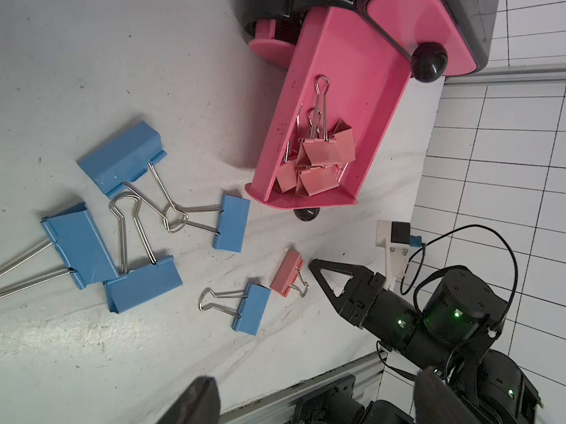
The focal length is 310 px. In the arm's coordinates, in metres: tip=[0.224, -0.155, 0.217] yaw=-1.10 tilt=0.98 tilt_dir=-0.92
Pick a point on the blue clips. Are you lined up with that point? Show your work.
Blue clips: at (79, 245)
Going straight down, the gripper lands at: (60, 240)
Gap right in the image ≈ 0.008 m
Gap up in the image ≈ -0.006 m
Image right, in the arm's axes = (cos(yaw), sin(yaw)) = (cos(-1.10), sin(-1.10)) = (0.454, -0.891)
Image up, in the arm's axes = (-sin(yaw), cos(yaw)) = (0.891, 0.454)
Move = gap right × image right + gap up × image up = 0.008 × (0.454, -0.891) + (-0.006) × (0.891, 0.454) = (-0.002, -0.010) m
Goal = tip + move = (0.224, -0.155) + (-0.002, -0.010) = (0.222, -0.165) m
Length of the move = √((-0.002)² + (-0.010)²) = 0.010 m
Lined up (within 0.02 m)? 0.010 < 0.02, so yes
